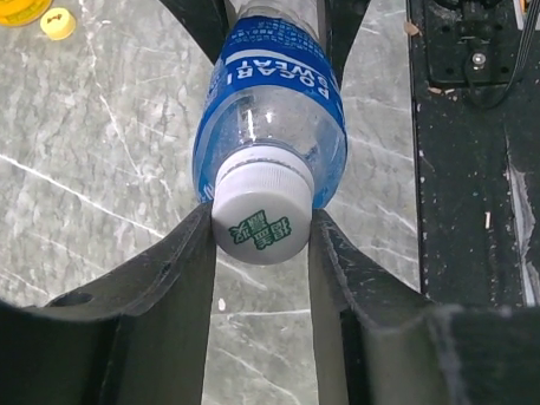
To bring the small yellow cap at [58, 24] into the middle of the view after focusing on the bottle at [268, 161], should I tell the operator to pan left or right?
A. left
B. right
A. left
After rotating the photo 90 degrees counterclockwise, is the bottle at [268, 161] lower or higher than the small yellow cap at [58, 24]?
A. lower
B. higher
B. higher
